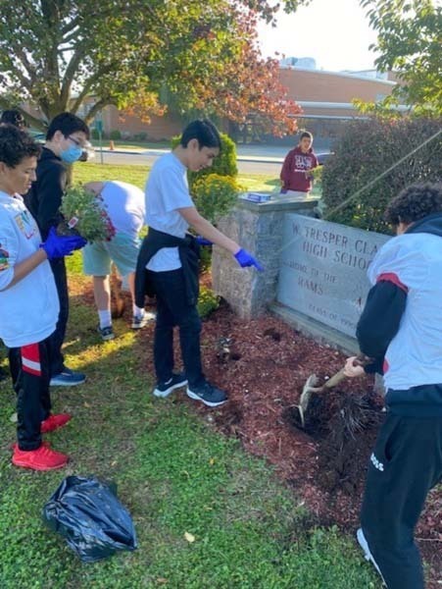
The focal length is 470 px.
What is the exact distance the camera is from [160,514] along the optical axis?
2504mm

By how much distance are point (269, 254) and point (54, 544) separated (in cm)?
284

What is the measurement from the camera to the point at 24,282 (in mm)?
2537

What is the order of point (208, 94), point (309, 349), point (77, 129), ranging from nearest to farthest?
1. point (77, 129)
2. point (309, 349)
3. point (208, 94)

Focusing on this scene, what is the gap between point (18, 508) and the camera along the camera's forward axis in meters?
2.52

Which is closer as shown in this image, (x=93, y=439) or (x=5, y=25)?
(x=93, y=439)

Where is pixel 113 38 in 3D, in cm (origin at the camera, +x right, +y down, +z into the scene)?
(-113, -267, 495)

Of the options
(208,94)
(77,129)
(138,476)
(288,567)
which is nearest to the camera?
(288,567)

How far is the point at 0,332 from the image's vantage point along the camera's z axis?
2.57 metres

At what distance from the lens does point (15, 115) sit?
3.76 metres

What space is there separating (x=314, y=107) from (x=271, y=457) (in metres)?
42.5

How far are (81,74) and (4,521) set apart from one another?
17.5 feet

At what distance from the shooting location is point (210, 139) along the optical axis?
293 centimetres

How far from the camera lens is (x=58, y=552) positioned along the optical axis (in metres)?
2.26

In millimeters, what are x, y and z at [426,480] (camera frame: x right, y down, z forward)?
(780, 704, 1790)

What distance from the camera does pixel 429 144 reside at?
3.35 meters

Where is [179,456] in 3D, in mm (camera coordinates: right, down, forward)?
(-255, 1004, 2926)

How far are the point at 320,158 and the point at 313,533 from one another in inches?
662

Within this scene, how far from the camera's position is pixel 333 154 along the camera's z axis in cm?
392

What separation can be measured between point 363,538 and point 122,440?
1.56 m

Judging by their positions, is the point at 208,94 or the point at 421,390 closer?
the point at 421,390

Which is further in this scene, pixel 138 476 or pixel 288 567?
pixel 138 476

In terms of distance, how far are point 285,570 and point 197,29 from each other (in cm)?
505
